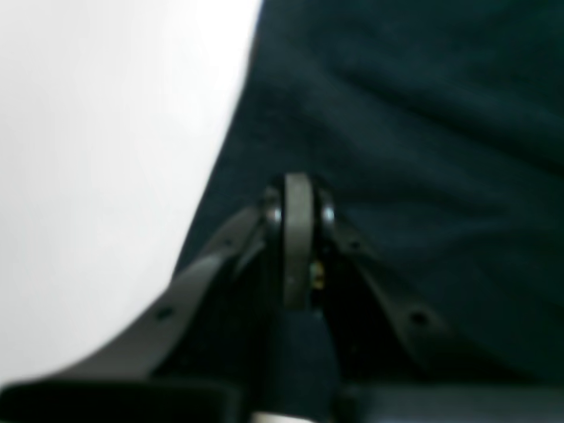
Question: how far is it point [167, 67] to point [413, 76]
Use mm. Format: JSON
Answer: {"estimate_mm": 113}

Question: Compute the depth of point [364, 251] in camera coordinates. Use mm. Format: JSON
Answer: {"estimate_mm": 83}

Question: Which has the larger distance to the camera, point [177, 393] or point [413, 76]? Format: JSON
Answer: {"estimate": "point [413, 76]"}

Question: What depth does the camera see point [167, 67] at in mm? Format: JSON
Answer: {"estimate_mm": 133}

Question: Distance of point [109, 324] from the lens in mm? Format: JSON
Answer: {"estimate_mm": 131}

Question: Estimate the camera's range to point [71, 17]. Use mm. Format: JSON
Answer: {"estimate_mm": 126}

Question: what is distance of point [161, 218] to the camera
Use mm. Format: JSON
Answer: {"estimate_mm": 134}

